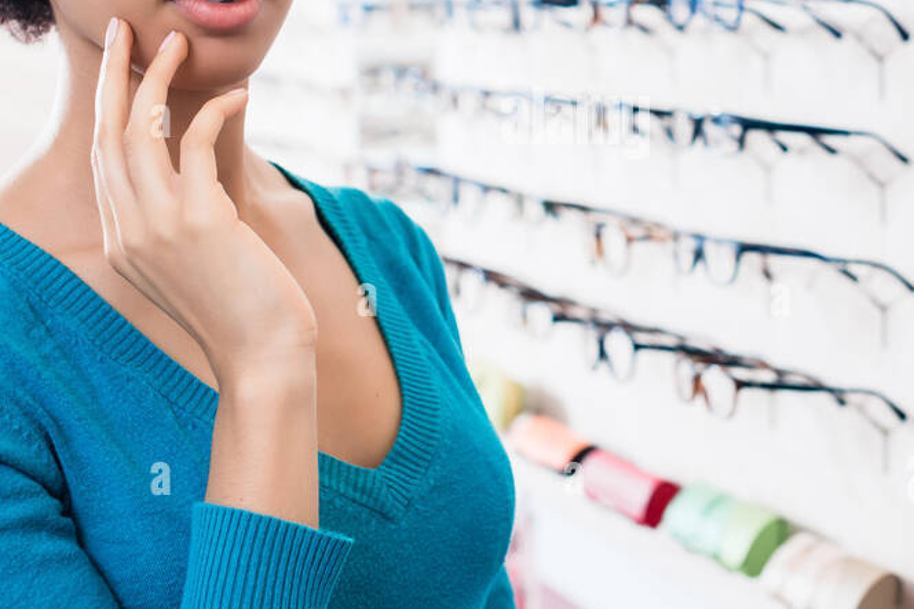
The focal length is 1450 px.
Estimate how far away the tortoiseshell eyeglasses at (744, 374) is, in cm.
123.2
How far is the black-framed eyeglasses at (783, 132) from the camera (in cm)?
119.7
